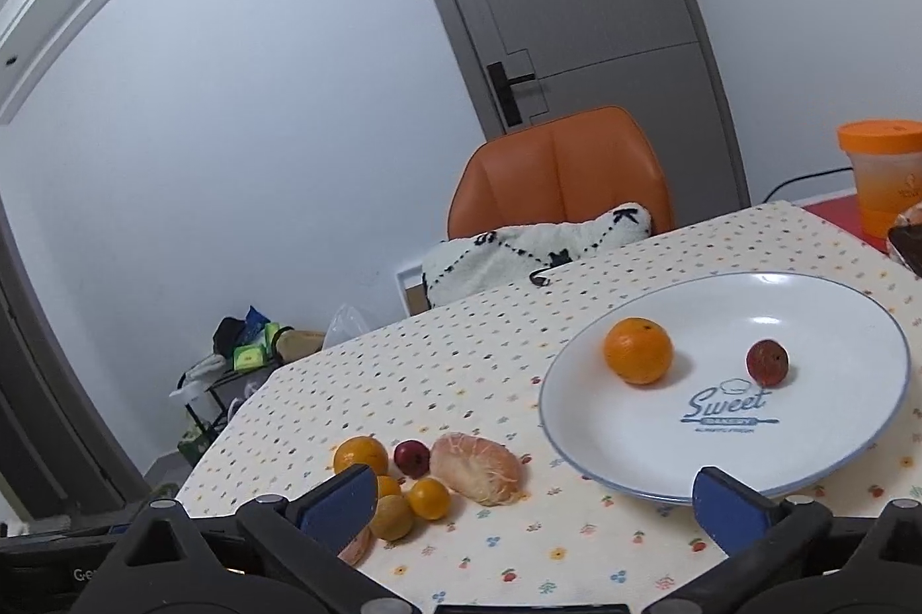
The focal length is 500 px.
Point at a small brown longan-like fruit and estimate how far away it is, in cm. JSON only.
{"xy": [391, 521], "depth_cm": 25.7}
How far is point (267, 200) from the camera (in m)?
1.668
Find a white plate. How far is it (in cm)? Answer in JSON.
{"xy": [645, 440], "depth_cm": 26.6}
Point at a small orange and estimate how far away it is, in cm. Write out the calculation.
Location: (637, 347)
Endpoints: (611, 328), (666, 372)
Apparent size = sqrt((666 - 611)**2 + (372 - 328)**2) = 70 px
True size ~ 4.3 cm
Depth = focal length * true size / apparent size = 500 * 4.3 / 70 = 30.7 cm
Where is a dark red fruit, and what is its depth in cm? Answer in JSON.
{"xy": [766, 359], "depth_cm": 25.8}
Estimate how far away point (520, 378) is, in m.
0.384
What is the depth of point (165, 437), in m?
2.146
